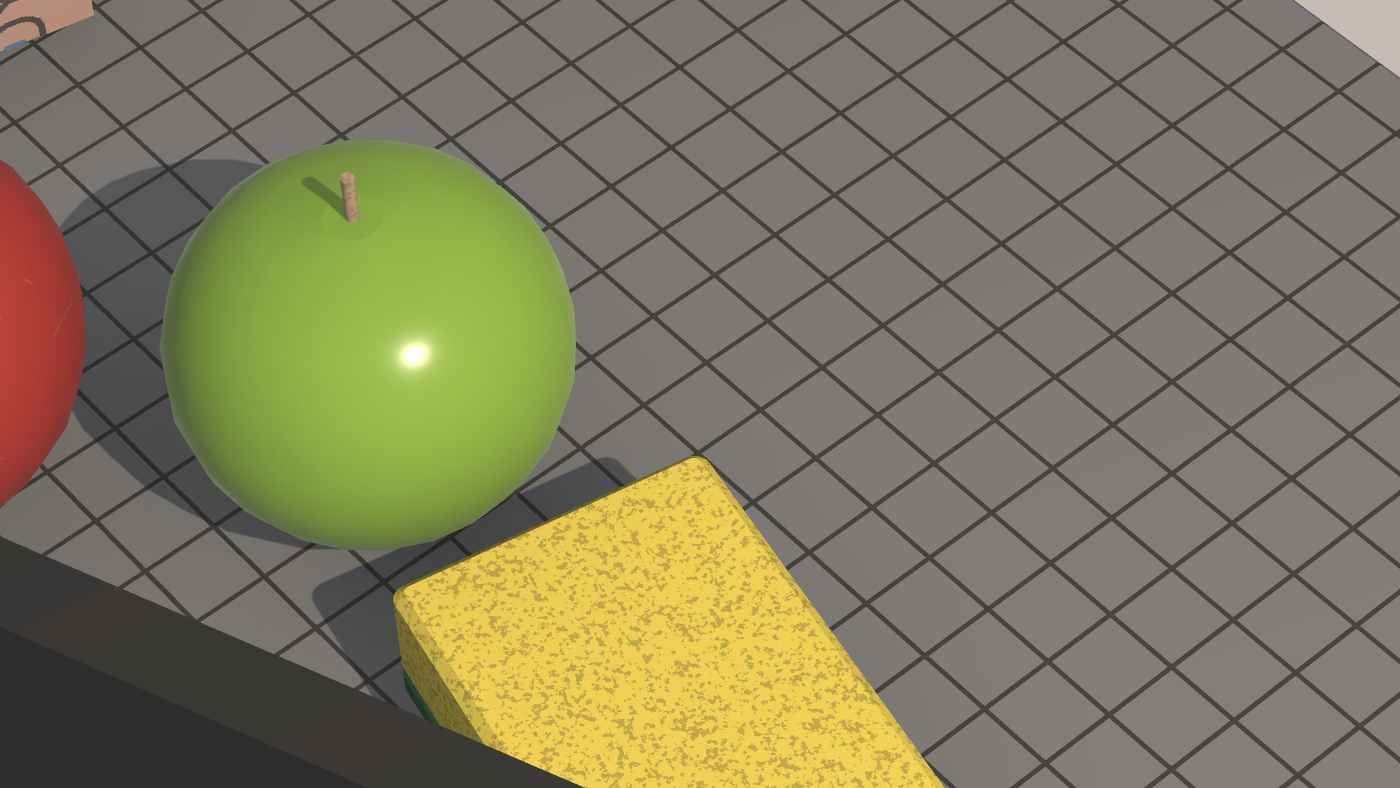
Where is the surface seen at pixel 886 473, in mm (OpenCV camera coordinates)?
(34, 15, 764)

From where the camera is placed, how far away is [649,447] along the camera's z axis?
0.769 metres

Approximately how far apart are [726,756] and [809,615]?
0.032 metres

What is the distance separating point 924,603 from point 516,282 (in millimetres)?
95

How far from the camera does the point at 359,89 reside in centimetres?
82.9

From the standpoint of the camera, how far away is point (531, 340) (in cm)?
72.0

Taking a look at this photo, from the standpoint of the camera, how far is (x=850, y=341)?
2.573 feet

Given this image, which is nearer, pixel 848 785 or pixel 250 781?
pixel 250 781

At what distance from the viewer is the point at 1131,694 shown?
731 millimetres

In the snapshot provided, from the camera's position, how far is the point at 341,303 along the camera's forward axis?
707mm

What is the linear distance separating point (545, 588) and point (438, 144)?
136 mm

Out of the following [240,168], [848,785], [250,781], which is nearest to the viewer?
[250,781]

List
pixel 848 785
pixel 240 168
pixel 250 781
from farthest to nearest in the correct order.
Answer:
1. pixel 240 168
2. pixel 848 785
3. pixel 250 781

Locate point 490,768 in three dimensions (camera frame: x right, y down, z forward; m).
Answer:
(-0.029, 0.052, 0.580)

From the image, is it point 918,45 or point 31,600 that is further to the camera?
point 918,45

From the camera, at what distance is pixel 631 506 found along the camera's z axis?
2.376ft

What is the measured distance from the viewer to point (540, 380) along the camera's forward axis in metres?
0.724

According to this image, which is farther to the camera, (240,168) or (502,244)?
(240,168)

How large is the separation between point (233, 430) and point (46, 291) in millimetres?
43

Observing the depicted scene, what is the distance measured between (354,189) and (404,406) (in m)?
0.038

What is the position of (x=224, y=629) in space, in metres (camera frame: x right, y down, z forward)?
(-0.085, 0.042, 0.745)

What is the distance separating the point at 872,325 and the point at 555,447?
0.066 m

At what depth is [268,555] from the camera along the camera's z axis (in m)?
0.755
